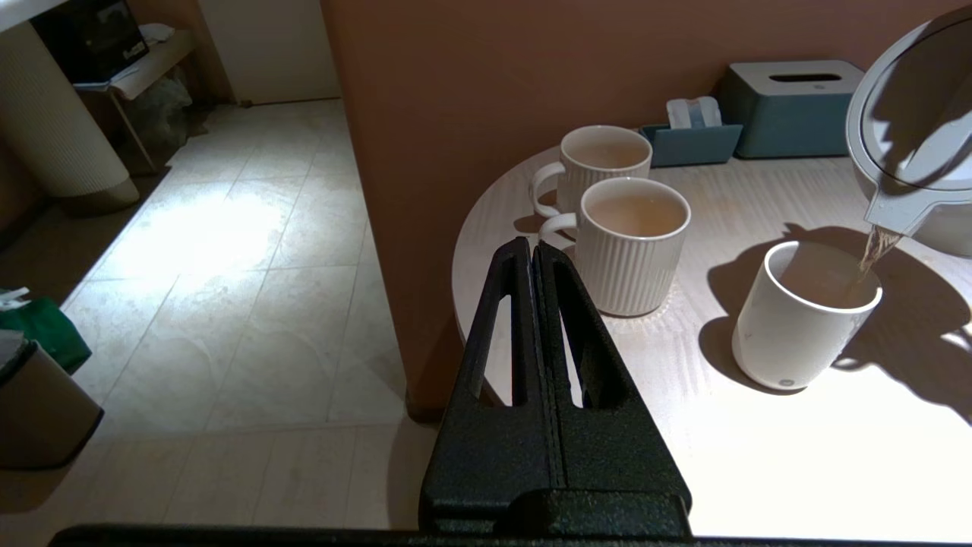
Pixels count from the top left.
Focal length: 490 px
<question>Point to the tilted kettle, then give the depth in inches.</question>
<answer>[912, 137], 12.7in</answer>
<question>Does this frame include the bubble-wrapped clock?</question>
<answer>Nope.</answer>
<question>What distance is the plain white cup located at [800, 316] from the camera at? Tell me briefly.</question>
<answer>About 13.1in from the camera.</answer>
